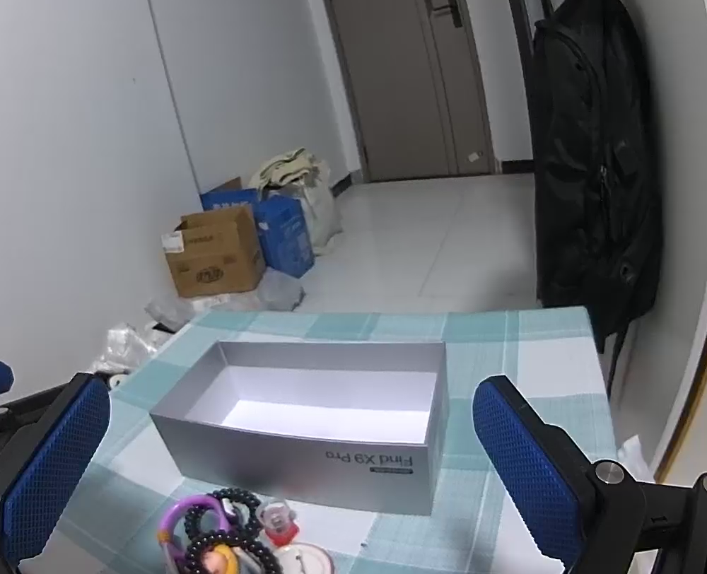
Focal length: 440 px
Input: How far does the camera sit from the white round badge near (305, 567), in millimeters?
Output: ~203mm
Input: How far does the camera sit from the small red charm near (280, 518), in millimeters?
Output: ~227mm
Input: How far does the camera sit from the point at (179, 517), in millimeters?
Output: ~238mm
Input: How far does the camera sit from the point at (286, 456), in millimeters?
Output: ~234mm
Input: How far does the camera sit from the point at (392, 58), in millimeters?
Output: ~2292mm
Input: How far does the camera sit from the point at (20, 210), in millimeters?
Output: ~822mm
